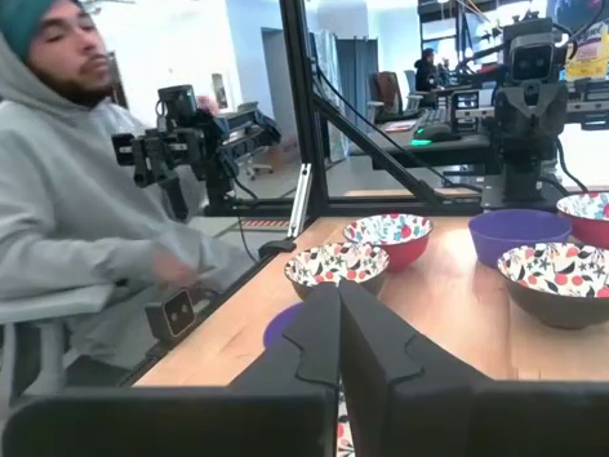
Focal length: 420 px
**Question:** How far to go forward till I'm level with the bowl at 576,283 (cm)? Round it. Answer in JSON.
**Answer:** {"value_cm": 28}

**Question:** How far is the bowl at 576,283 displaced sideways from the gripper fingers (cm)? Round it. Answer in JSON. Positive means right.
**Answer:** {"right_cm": 27}

